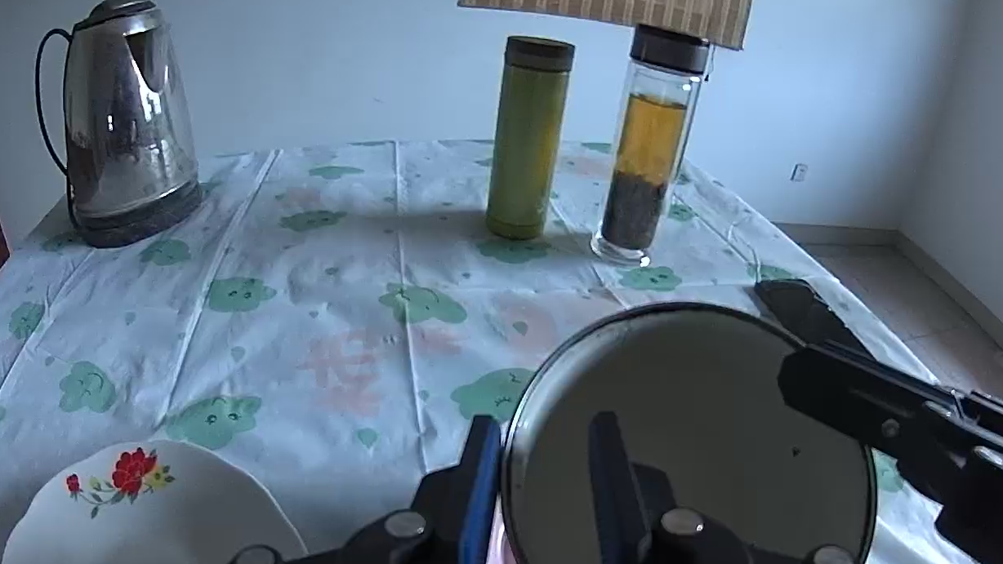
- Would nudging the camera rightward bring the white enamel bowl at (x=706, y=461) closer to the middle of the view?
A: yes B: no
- A
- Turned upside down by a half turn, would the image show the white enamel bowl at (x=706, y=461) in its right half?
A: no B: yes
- A
